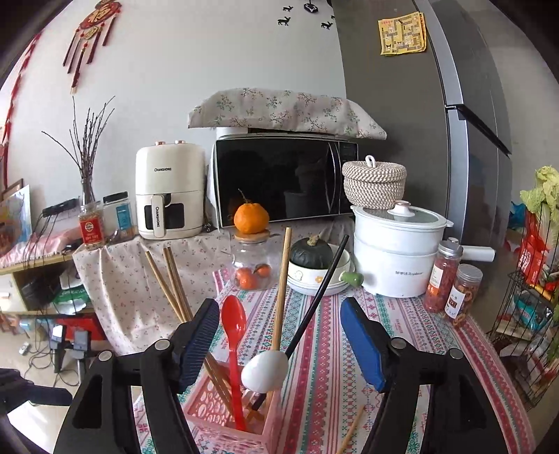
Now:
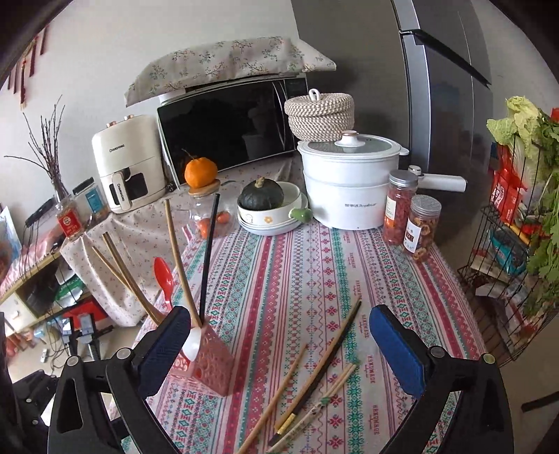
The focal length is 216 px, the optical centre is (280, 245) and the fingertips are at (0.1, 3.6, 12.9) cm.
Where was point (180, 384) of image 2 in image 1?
[211, 443]
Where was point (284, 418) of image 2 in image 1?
out of view
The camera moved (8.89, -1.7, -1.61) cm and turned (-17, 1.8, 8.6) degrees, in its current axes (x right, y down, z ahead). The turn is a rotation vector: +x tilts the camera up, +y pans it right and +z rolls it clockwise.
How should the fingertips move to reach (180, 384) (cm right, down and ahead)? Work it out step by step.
Same point in image 1: (211, 443)
Lens distortion: too large to triangulate
Estimated depth ≈ 21.8 cm
Right of the camera ≈ -13.2 cm
Down from the camera ≈ 18.4 cm
From the fingertips = (right, down, depth) − fingertips = (-13.2, 18.4, 21.8) − (0.1, 3.6, 12.9) = (-13.3, 14.8, 8.9) cm
Is that point where the fingertips would close? no
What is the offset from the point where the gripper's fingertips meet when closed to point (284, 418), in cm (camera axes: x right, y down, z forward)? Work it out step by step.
Same point in image 1: out of view, so can't triangulate
Estimated depth ≈ 19.0 cm
Right of the camera ≈ 0.5 cm
Down from the camera ≈ 20.0 cm
From the fingertips = (right, down, depth) − fingertips = (0.5, 20.0, 19.0) − (0.1, 3.6, 12.9) = (0.4, 16.4, 6.1) cm
Is that point where the fingertips would close? no
